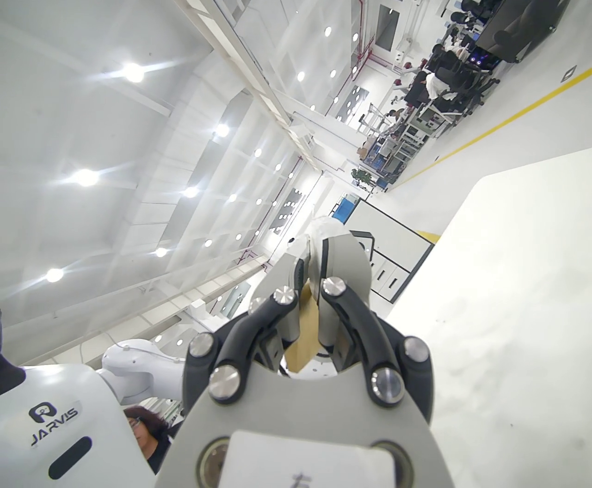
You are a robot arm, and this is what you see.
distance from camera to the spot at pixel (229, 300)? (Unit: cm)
666.3 centimeters
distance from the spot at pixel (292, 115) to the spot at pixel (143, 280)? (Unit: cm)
453.2 centimeters
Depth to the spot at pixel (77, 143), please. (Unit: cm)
204.0 centimeters
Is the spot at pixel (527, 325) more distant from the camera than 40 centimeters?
No
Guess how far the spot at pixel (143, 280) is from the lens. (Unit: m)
3.939 meters
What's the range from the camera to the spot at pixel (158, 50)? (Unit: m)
2.214 meters
